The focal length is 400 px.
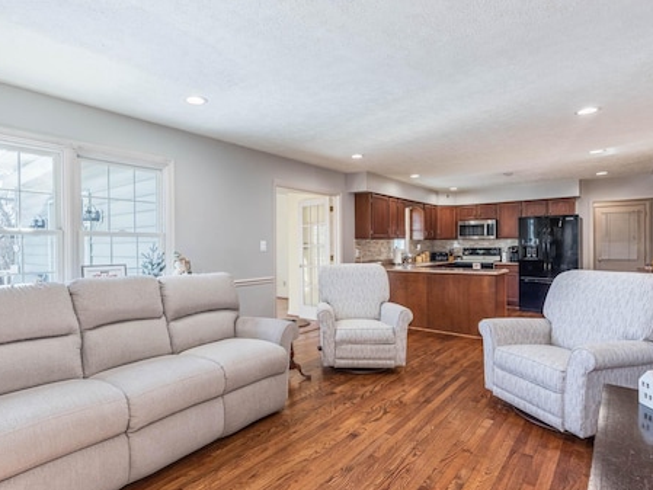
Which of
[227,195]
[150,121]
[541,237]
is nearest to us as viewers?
[150,121]

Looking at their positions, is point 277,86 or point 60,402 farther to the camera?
point 277,86

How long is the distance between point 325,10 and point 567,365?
2.46 meters

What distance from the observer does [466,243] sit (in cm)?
880

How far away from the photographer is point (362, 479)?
83.2 inches

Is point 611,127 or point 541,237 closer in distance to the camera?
point 611,127

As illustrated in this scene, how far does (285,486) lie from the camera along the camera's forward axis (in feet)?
6.69

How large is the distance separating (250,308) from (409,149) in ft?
8.62

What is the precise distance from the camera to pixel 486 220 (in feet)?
27.5

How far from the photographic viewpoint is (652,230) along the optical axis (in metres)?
7.10

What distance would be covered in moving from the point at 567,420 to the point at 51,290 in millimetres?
3210

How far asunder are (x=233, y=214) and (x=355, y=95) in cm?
202

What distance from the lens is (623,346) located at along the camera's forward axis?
2.54 meters

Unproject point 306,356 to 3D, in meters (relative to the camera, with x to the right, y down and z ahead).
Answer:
(-0.23, 1.21, 4.34)

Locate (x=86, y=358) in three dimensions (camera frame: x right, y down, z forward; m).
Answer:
(-1.43, 0.67, 2.32)

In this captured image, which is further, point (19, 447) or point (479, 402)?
point (479, 402)

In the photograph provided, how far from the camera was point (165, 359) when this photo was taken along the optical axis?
2506mm

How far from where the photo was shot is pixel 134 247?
12.1 ft

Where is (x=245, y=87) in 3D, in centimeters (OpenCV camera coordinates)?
(-60, -114, 293)

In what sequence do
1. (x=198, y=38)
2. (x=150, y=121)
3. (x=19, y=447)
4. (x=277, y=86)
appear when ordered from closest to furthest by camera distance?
(x=19, y=447) < (x=198, y=38) < (x=277, y=86) < (x=150, y=121)

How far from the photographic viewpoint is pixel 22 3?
6.06ft

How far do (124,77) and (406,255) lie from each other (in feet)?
19.4

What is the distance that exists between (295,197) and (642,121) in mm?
4679
